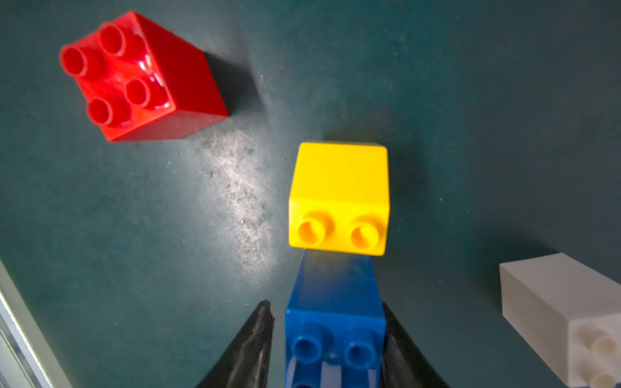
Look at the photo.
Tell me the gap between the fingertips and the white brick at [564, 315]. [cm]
About 9.9 centimetres.
